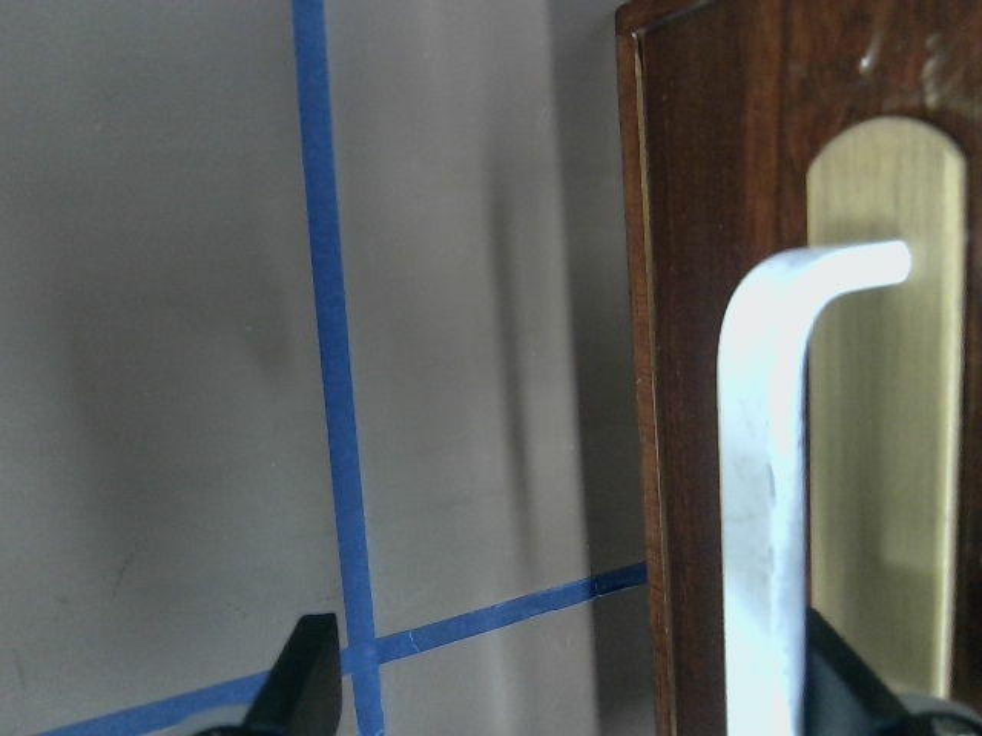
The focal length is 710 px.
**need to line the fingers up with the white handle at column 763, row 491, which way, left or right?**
Hmm, right.

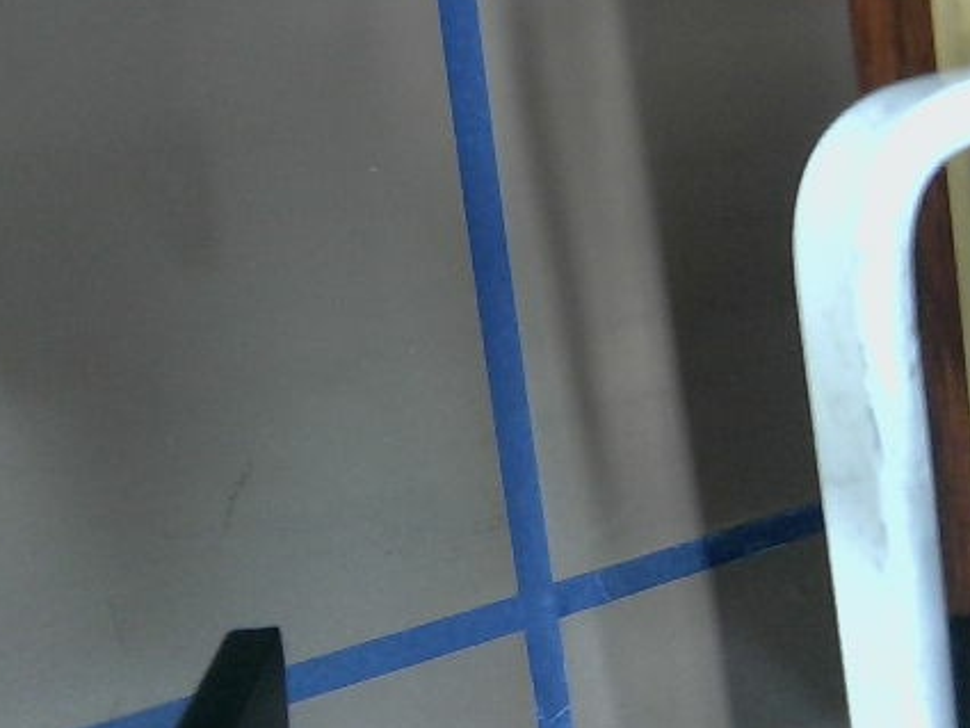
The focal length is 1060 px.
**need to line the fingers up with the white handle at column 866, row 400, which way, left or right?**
Hmm, right.

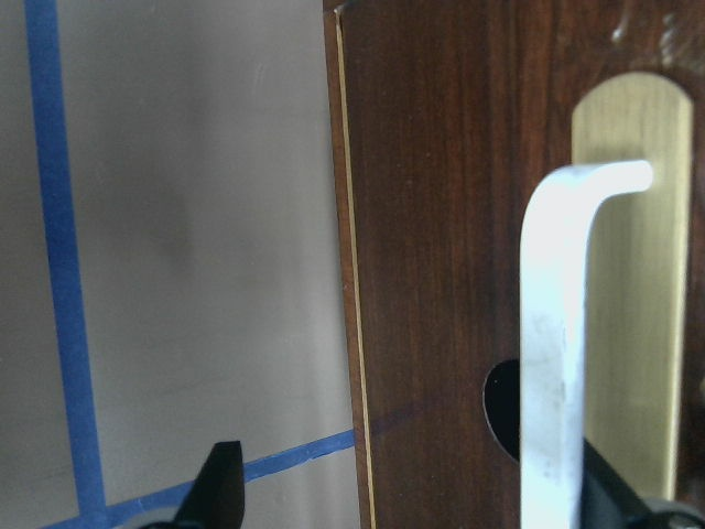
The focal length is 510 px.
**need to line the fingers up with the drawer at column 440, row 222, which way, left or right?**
Hmm, right.

